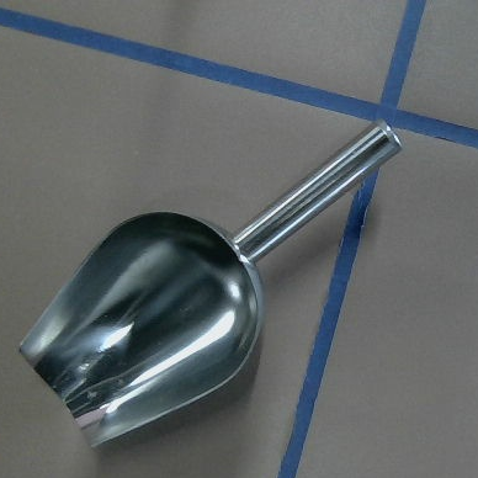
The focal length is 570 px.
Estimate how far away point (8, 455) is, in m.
0.34
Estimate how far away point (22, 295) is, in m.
0.33
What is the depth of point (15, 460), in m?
0.34
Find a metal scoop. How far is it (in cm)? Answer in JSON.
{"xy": [154, 323], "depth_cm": 30.3}
